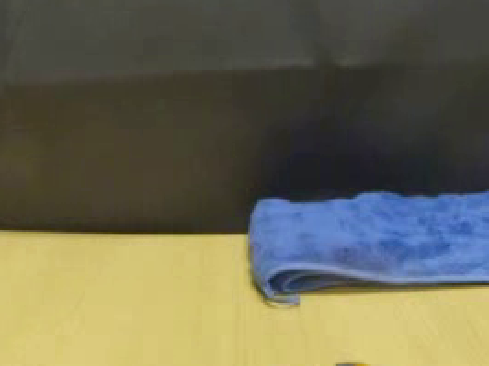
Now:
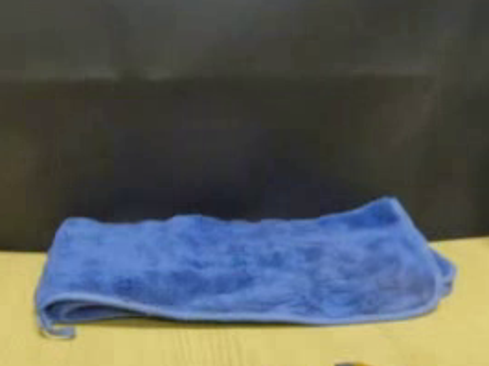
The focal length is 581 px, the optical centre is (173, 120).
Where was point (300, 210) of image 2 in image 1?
[472, 185]
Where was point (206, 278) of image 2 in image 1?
[411, 246]
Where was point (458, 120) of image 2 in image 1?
out of view
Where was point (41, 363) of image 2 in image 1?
[268, 331]
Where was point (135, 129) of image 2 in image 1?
[328, 113]
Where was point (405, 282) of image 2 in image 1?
out of view
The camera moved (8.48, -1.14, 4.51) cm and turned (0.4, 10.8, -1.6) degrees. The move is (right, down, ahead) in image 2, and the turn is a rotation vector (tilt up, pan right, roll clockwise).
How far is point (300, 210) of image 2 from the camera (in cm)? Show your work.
Same point in image 1: (472, 185)
Lens distortion: too large to triangulate
Estimated depth ≈ 59.3 cm
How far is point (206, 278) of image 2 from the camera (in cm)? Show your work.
Same point in image 1: (411, 246)
Lens distortion: too large to triangulate
Estimated depth ≈ 45.4 cm
